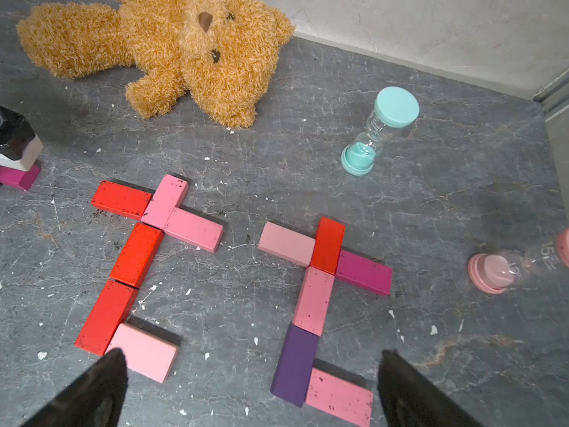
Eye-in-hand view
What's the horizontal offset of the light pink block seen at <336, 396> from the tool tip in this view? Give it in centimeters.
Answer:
7.3 cm right.
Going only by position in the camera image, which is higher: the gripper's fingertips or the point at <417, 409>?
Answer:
The gripper's fingertips.
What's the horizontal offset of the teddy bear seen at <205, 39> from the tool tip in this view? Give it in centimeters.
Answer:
5.8 cm left.
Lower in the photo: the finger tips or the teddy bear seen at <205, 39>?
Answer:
The finger tips.
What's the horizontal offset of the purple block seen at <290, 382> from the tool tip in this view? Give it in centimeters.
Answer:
3.1 cm right.
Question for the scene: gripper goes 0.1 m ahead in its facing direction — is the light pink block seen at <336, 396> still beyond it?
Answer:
No.
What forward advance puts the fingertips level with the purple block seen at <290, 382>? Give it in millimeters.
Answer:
86 mm.
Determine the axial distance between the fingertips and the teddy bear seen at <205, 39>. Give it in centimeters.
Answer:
26.4 cm.
